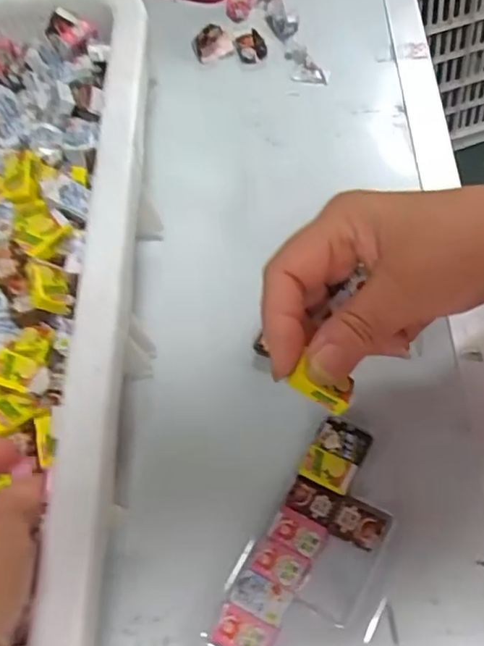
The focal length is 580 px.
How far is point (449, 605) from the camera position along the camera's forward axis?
0.820 feet

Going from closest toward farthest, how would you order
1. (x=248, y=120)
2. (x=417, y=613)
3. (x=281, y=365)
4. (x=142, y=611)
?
1. (x=281, y=365)
2. (x=417, y=613)
3. (x=142, y=611)
4. (x=248, y=120)

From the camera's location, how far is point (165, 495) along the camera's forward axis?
0.30 m

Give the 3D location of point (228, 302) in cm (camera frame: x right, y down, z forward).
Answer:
(-0.5, -1.2, 37.1)

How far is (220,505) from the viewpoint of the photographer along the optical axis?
293 mm

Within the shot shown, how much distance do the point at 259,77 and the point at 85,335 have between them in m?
0.26

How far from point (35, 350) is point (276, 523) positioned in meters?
0.15

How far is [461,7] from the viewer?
95.1cm

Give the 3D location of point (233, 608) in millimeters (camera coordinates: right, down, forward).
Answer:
(-3, 132, 262)

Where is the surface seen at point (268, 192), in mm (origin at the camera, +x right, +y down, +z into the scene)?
(22, -88, 403)

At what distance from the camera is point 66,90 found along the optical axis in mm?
361

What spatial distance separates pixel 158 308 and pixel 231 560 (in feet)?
0.50

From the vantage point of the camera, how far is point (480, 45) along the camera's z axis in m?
1.01

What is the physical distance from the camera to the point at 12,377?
29.2cm

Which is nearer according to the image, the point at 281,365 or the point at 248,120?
the point at 281,365

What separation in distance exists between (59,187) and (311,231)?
0.16 meters

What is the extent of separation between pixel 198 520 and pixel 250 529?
0.088ft

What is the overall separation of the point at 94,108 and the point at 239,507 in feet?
0.77

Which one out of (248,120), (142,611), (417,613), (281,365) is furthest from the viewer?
(248,120)

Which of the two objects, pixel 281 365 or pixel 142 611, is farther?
pixel 142 611

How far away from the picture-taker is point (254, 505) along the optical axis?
0.29 meters

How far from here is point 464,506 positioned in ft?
0.88

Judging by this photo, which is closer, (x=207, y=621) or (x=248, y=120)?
(x=207, y=621)
